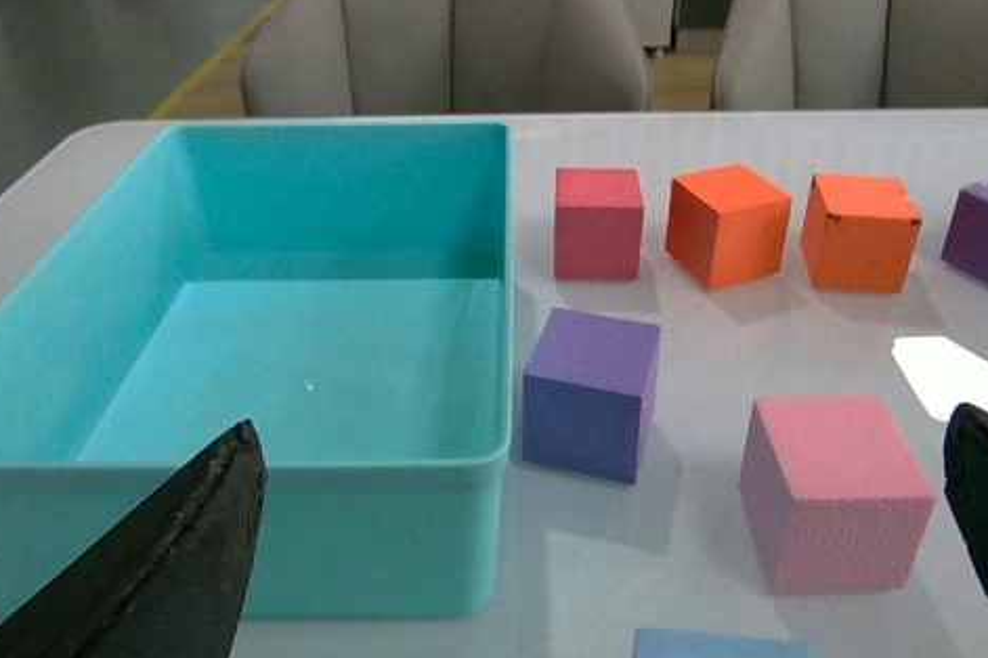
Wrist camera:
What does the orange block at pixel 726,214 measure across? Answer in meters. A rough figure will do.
0.08 meters or so.
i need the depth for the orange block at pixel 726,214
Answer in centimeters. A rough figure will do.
About 54 centimeters from the camera.
